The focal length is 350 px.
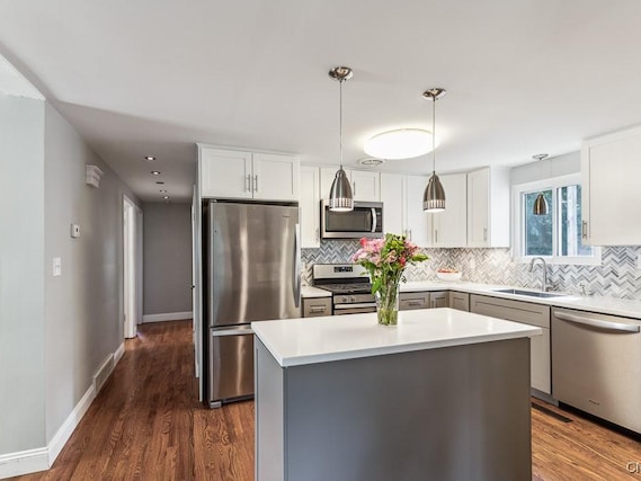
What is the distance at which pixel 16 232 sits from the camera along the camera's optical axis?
6.52ft

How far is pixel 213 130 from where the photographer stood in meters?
2.64

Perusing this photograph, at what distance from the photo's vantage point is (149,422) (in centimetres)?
262

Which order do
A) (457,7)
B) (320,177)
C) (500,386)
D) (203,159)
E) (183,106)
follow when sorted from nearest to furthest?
(457,7) < (500,386) < (183,106) < (203,159) < (320,177)

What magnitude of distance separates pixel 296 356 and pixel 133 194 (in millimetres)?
4981

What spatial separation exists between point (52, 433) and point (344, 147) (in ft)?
9.70

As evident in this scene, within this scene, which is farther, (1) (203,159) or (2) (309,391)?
(1) (203,159)

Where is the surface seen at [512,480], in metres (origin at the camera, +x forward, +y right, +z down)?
(1.82, 0.98, 1.23)

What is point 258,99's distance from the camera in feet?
6.99

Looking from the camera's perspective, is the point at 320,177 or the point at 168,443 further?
the point at 320,177

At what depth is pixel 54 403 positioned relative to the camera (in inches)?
85.0

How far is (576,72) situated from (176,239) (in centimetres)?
623

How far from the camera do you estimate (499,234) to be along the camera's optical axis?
390cm

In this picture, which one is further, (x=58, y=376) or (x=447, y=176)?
(x=447, y=176)

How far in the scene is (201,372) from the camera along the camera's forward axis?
304cm

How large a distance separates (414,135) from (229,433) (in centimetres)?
253

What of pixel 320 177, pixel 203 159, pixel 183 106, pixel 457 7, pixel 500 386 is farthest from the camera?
pixel 320 177

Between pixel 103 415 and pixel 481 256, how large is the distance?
165 inches

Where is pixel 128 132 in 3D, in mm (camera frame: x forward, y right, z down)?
(2642, -1476, -832)

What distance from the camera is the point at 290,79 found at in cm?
188

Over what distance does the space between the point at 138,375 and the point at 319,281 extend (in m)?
2.15

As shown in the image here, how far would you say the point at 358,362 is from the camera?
4.99 feet

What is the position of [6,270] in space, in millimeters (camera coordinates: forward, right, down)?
(1963, -1819, 176)
